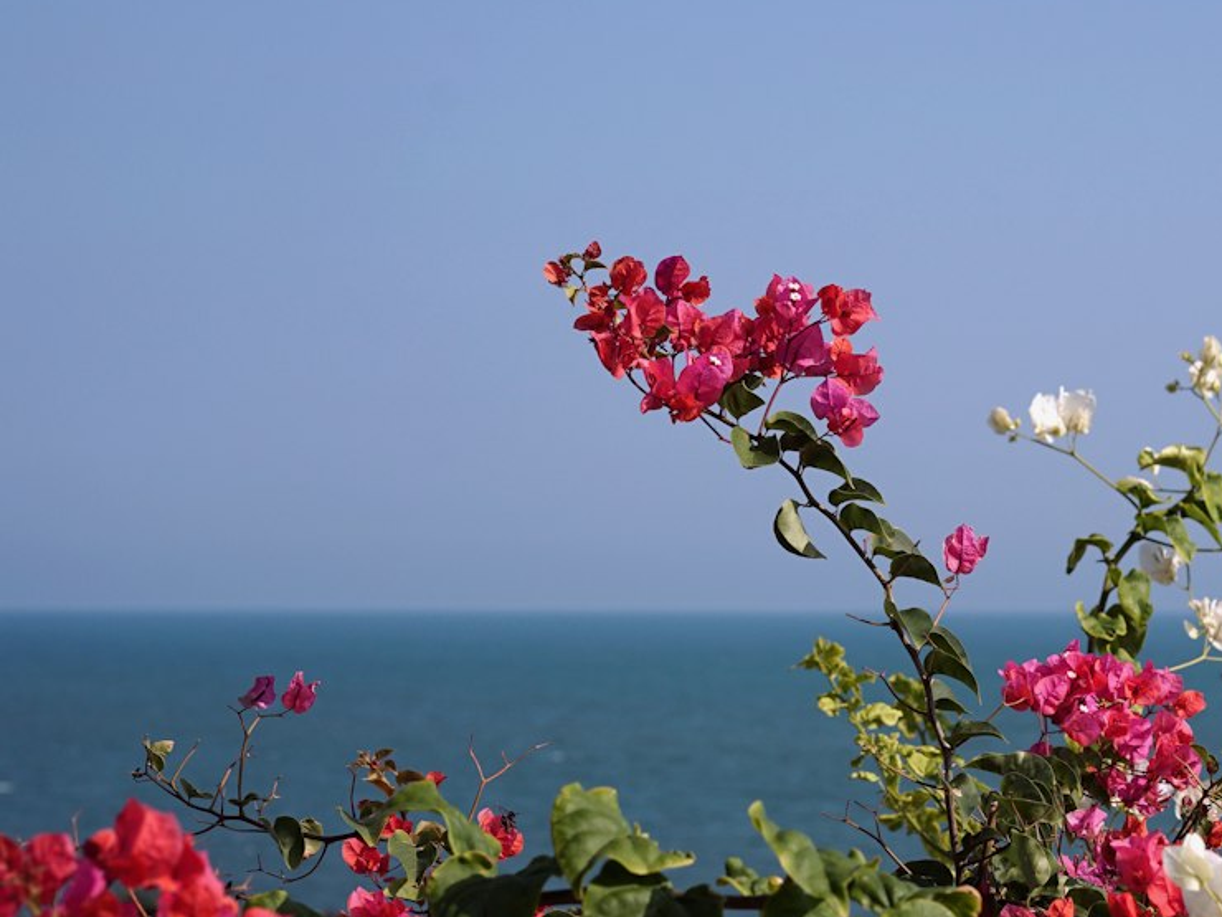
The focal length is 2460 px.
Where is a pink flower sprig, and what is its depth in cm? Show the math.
Pixel: (727, 339)
Endpoints: (545, 275), (882, 375)
Apparent size = sqrt((882 - 545)**2 + (375 - 275)**2) = 352 px
Actual size ~ 20.5 cm
Depth = focal length * actual size / apparent size = 2460 * 20.5 / 352 = 143.3 cm
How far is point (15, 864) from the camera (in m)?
0.93
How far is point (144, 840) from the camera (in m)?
0.92
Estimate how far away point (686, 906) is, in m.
0.98
